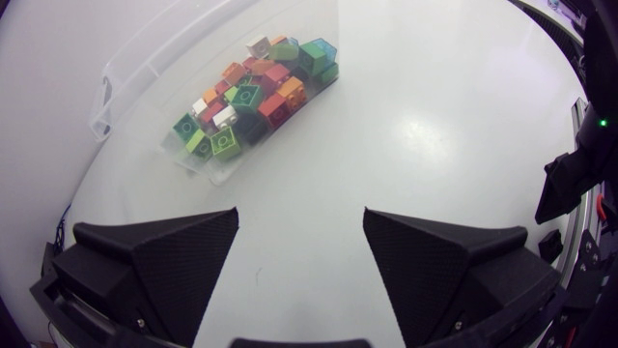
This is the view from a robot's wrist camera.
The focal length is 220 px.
Estimate the distance between the camera and the white table at <454, 126>.
(A) 14.1 centimetres
(B) 21.8 centimetres
Answer: (B) 21.8 centimetres
Estimate the distance between the camera and point <345, 22>.
(A) 36.8 centimetres
(B) 22.5 centimetres
(C) 13.7 centimetres
Answer: (A) 36.8 centimetres
Estimate the distance between the camera and point <354, 314>.
(A) 35.5 centimetres
(B) 77.9 centimetres
(C) 16.1 centimetres
Answer: (C) 16.1 centimetres
Estimate the distance between the camera and point <233, 95>.
(A) 19.3 centimetres
(B) 13.1 centimetres
Answer: (A) 19.3 centimetres
Estimate the distance between the camera and point <222, 241>.
(A) 30.7 centimetres
(B) 16.4 centimetres
(C) 4.7 centimetres
(D) 8.8 centimetres
Answer: (D) 8.8 centimetres
